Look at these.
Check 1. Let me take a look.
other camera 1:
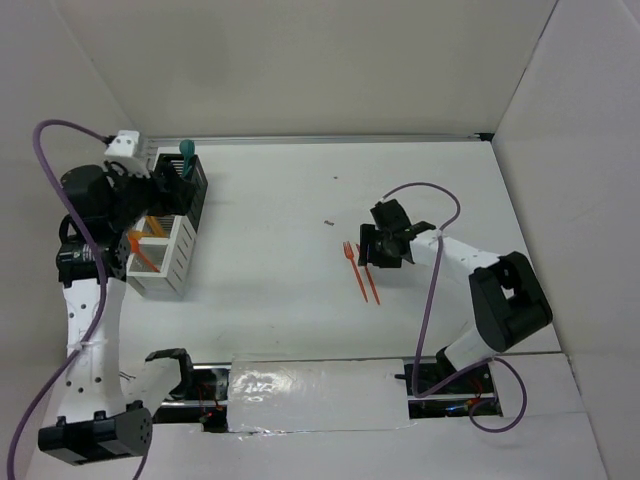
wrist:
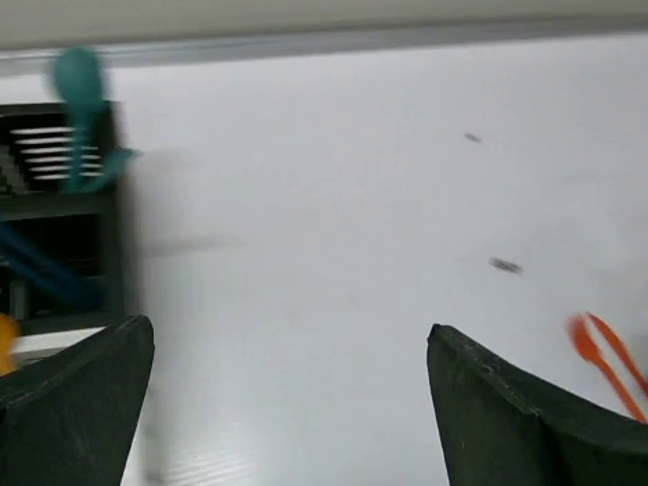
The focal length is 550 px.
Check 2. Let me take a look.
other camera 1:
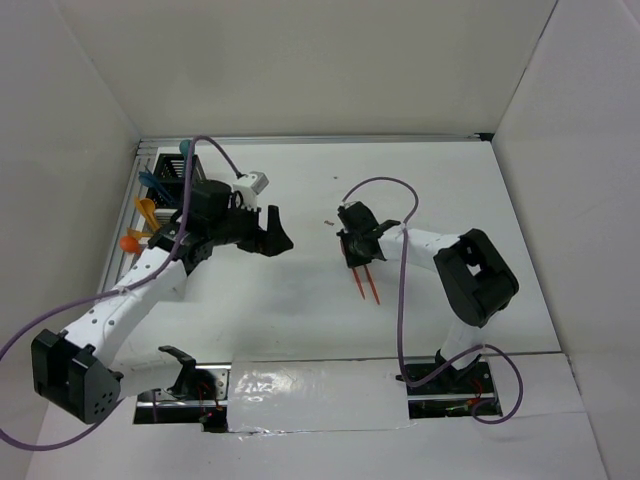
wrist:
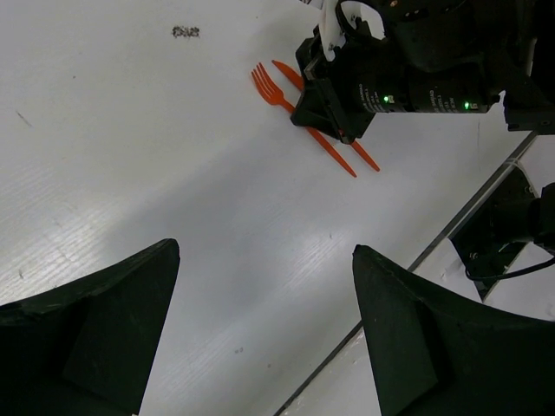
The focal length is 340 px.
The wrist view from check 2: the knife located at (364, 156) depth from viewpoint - 43.3 cm
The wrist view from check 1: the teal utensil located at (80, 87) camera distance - 32.2 cm
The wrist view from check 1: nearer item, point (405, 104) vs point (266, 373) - point (266, 373)
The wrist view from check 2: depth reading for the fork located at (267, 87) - 38.5 cm
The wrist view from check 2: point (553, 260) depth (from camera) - 42.6 cm
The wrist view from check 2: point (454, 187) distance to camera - 50.0 cm
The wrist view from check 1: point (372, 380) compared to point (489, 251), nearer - point (372, 380)
